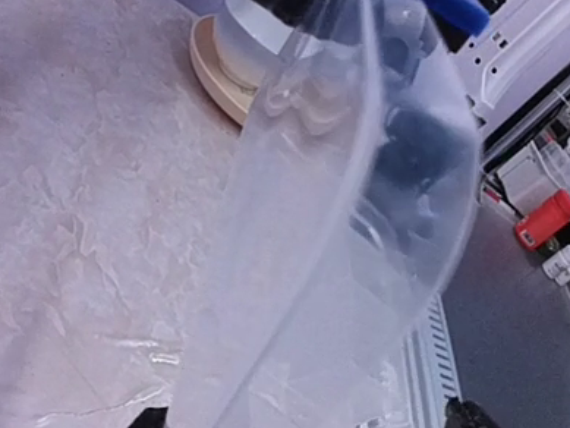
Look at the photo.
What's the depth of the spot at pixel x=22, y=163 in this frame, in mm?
296
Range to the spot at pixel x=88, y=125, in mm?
355
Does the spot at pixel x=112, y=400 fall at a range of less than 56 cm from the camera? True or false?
True.
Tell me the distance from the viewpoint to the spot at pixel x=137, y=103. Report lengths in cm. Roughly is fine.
41
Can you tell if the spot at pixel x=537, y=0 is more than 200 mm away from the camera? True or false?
True.
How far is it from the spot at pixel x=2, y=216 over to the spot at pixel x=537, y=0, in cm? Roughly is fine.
46
